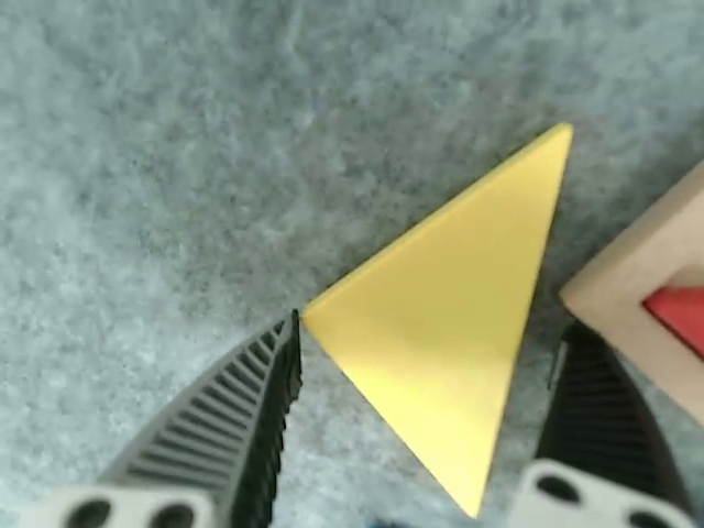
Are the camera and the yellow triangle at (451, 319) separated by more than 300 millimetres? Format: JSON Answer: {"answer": false}
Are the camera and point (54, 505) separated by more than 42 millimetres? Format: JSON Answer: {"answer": true}
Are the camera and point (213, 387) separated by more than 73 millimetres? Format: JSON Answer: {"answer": true}
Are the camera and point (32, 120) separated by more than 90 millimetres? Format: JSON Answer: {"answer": true}
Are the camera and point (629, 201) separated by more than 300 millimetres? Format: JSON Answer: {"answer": false}
